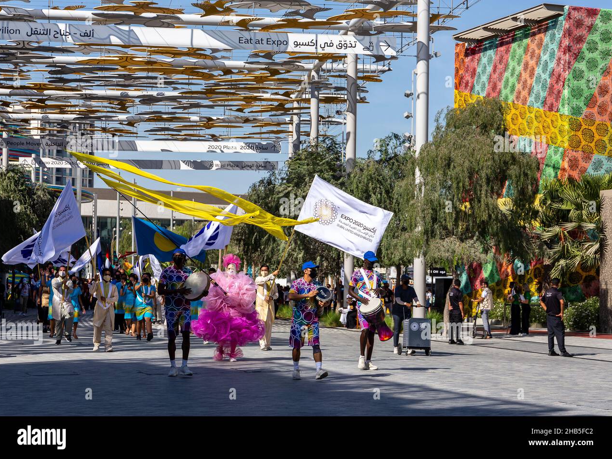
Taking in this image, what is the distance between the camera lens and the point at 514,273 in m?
34.5

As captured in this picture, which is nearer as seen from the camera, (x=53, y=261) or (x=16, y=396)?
(x=16, y=396)

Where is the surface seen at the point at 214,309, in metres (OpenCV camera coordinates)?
(-1.62, 1.41, 15.35)

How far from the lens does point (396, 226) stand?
30143 mm

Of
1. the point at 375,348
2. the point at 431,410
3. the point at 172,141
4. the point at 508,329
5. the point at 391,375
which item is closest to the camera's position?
the point at 431,410

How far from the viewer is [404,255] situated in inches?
1039

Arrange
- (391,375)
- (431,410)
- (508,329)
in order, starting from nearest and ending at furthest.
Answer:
(431,410), (391,375), (508,329)

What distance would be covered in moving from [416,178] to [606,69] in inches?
413

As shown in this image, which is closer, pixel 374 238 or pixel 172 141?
pixel 374 238

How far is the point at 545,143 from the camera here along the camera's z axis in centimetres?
3357

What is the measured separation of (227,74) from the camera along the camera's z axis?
36060 mm

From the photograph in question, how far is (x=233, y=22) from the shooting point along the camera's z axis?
27.8 m

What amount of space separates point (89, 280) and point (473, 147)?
2100 centimetres

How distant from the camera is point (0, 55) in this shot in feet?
105

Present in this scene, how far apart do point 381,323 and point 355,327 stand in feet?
54.9

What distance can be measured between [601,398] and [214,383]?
16.8 feet

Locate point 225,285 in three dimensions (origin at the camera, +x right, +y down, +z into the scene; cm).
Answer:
(-145, 101, 1567)

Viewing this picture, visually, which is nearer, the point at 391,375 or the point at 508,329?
the point at 391,375

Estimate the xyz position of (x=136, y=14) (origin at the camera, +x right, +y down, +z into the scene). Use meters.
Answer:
(-5.13, -6.49, 26.32)

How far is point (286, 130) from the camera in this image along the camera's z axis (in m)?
52.4

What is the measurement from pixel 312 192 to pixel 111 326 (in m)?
5.24

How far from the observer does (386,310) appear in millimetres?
34721

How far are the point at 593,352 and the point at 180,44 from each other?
15630 mm
